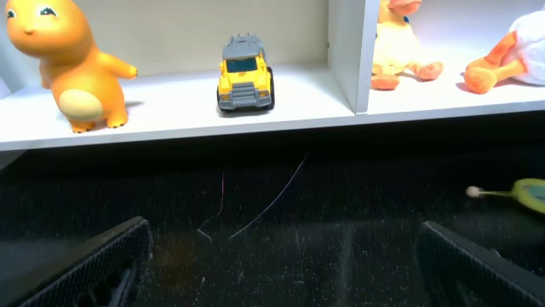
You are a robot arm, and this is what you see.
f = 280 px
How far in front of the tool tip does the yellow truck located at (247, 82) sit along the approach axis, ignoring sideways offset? About 234 millimetres
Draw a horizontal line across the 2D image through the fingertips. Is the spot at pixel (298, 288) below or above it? Below
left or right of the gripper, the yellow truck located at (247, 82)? Left
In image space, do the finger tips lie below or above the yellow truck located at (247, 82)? Below
